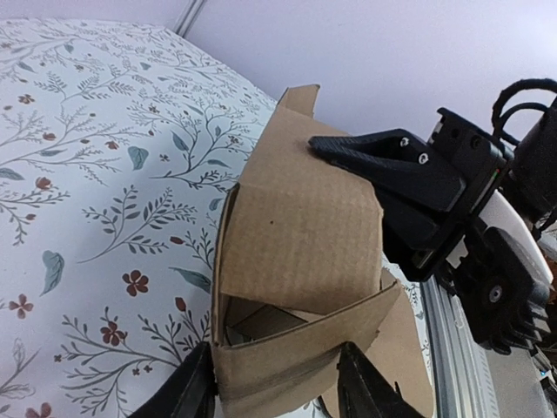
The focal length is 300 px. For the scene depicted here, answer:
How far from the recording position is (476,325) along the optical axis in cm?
9.6

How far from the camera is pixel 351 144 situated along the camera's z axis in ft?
0.478

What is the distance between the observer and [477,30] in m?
0.476

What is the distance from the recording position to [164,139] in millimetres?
273

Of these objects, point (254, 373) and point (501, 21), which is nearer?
point (254, 373)

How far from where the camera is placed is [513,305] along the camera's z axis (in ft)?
0.266

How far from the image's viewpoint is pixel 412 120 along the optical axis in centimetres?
60.4

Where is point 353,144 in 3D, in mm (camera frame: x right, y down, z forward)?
(40, -31, 147)

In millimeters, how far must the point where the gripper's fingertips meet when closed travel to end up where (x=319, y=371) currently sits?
20

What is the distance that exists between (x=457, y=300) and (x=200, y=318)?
0.450 metres

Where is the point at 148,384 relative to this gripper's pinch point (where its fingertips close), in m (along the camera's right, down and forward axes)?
(-0.063, 0.035, 0.025)

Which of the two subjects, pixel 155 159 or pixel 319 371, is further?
pixel 155 159

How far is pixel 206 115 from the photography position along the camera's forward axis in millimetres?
368

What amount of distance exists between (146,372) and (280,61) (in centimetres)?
67.1

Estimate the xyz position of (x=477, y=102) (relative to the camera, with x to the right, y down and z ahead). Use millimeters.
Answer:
(458, -232, 543)

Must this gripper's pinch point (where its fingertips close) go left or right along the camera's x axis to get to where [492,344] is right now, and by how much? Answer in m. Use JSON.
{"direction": "right", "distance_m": 0.082}

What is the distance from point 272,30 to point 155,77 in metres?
0.377

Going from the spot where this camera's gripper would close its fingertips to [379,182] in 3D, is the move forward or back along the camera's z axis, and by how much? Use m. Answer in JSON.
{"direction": "forward", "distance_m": 0.043}

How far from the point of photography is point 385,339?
244 millimetres

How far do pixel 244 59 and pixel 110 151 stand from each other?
54.3 cm

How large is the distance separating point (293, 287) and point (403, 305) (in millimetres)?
275

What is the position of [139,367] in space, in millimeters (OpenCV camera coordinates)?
(-67, 80, 121)

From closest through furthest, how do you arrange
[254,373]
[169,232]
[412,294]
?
[254,373] → [169,232] → [412,294]

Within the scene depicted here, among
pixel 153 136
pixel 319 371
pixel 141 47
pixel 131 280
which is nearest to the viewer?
pixel 319 371

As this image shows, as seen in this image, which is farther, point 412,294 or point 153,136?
point 412,294

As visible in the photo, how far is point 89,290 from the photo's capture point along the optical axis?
13.3 cm

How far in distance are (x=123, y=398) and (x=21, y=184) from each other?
14.4cm
